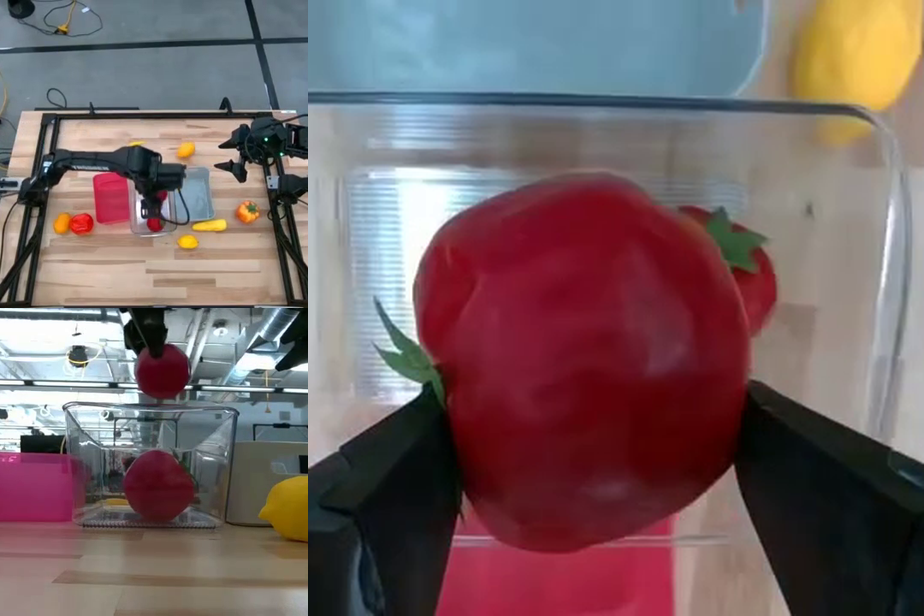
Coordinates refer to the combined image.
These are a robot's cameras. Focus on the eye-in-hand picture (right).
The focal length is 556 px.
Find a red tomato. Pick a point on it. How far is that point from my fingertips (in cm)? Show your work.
Where the fingertips would meet: pixel (599, 410), depth ≈ 11.0 cm
Red tomato: pixel (584, 349), depth ≈ 8.2 cm
Ahead = object depth − fingertip depth = 8.2 − 11.0 = -2.8 cm
Right of the fingertips ≈ -0.5 cm
Down from the fingertips ≈ -1.4 cm
Distance = √(ahead² + right² + down²) = √((-2.8)² + (-0.5)² + (-1.4)²) = 3.2 cm
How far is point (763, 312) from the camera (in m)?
0.228
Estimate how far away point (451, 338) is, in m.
0.090
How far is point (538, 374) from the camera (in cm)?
8.2
